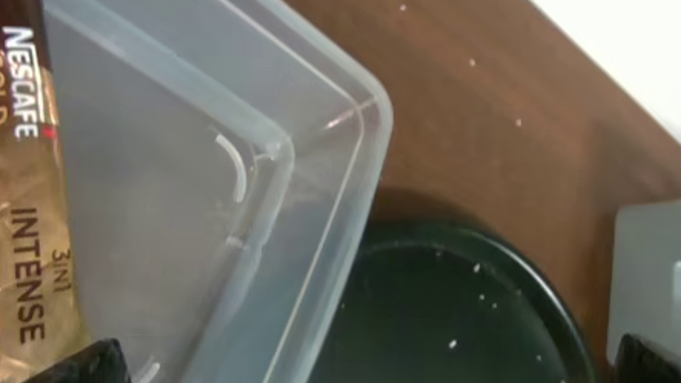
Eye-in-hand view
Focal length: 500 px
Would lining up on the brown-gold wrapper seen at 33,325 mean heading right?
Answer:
No
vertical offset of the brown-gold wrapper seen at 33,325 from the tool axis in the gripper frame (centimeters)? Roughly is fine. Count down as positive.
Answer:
6
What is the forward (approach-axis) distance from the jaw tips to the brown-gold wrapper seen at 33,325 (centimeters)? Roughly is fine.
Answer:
8
